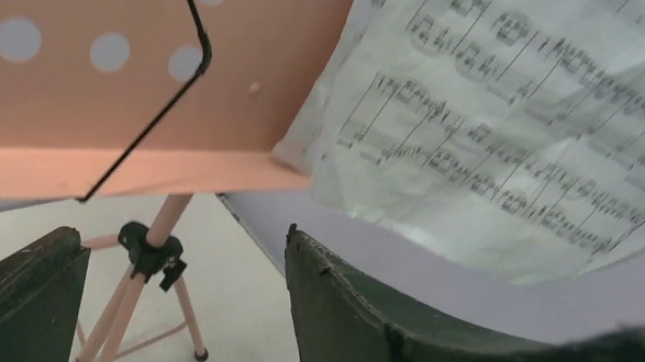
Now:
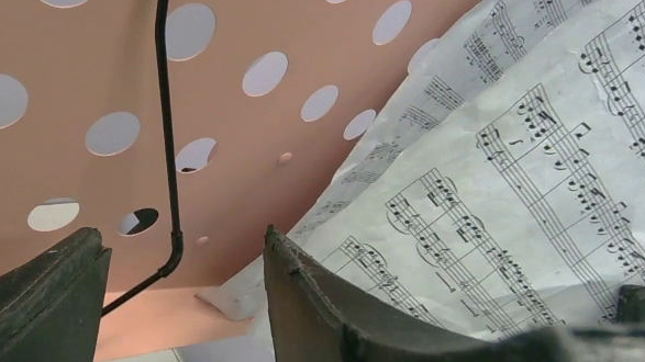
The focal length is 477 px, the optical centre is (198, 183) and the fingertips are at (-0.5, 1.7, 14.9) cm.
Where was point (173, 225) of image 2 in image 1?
[204, 46]
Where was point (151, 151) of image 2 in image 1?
out of view
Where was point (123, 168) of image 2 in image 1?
out of view
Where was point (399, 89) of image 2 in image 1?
out of view
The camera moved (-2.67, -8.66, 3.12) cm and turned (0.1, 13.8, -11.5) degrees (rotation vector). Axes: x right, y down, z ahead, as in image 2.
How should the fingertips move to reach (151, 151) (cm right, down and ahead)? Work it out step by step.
In image 1: out of view, so can't triangulate
Depth ≈ 18.0 cm
Right of the camera = (x - centre x) × depth / focal length = (151 - 198) × 18.0 / 477 = -1.8 cm
Down from the camera = (y - centre y) × depth / focal length = (151 - 183) × 18.0 / 477 = -1.2 cm
From the fingertips = (right, down, depth) - fingertips = (-1.8, -1.2, 18.0) - (-0.5, 1.7, 14.9) = (-1.3, -2.9, 3.1) cm
Would closing now pinch that exact spot? no
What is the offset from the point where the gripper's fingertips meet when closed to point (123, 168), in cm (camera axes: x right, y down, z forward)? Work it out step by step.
In image 1: out of view, so can't triangulate
Depth ≈ 17.9 cm
Right of the camera = (x - centre x) × depth / focal length = (123 - 198) × 17.9 / 477 = -2.8 cm
Down from the camera = (y - centre y) × depth / focal length = (168 - 183) × 17.9 / 477 = -0.6 cm
From the fingertips = (right, down, depth) - fingertips = (-2.8, -0.6, 17.9) - (-0.5, 1.7, 14.9) = (-2.3, -2.3, 3.0) cm
Would closing now pinch that exact spot? no
